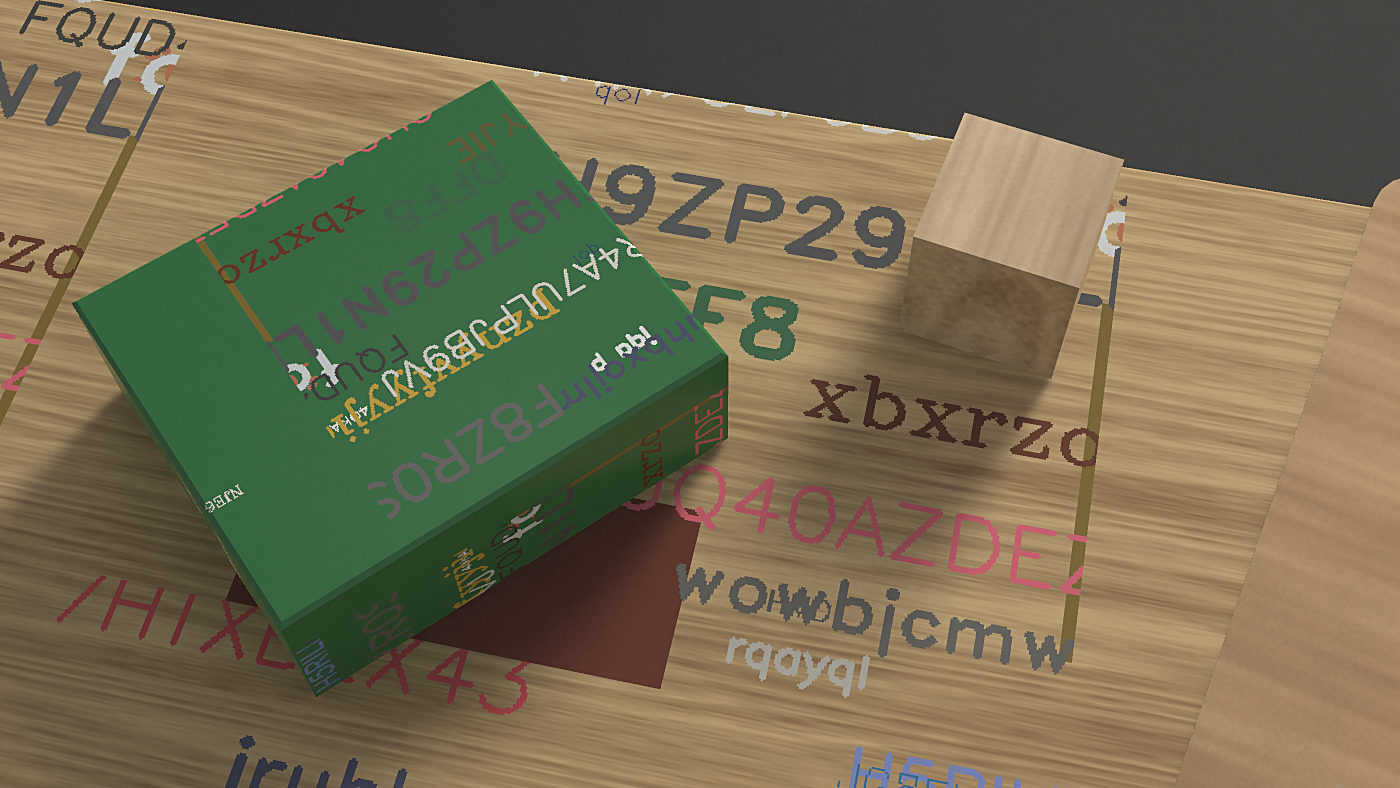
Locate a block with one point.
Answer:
[1007,244]

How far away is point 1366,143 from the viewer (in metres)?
1.438

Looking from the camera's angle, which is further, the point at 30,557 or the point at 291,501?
the point at 30,557

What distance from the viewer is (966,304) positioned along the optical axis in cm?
30.5

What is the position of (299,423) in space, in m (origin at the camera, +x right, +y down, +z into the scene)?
(-0.063, 0.005, 0.277)

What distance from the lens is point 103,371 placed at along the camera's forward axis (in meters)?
0.316

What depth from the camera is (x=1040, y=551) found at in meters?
0.296

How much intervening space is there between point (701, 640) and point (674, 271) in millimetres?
73

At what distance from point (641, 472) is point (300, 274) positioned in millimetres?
65

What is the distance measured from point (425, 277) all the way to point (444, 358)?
0.054 ft

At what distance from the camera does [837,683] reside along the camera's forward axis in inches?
11.20

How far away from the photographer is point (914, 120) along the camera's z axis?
1455mm

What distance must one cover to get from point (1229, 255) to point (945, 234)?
0.065 meters

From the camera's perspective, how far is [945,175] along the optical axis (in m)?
0.301

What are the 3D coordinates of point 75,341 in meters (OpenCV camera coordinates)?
(-0.113, -0.009, 0.319)

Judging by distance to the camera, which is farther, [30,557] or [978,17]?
[978,17]

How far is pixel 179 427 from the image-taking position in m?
0.277
